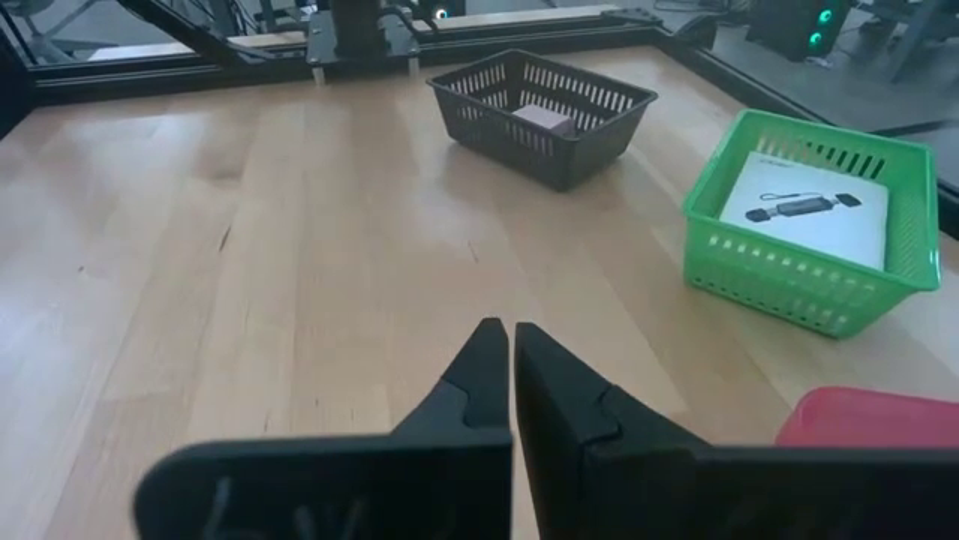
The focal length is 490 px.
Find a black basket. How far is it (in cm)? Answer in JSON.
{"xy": [514, 80], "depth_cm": 46.2}
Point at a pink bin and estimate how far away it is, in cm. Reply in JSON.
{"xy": [844, 417], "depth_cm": 16.1}
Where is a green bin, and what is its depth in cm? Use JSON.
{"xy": [811, 287], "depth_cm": 25.0}
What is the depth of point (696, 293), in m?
0.297
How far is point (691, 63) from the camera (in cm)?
56.2
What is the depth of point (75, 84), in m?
0.505
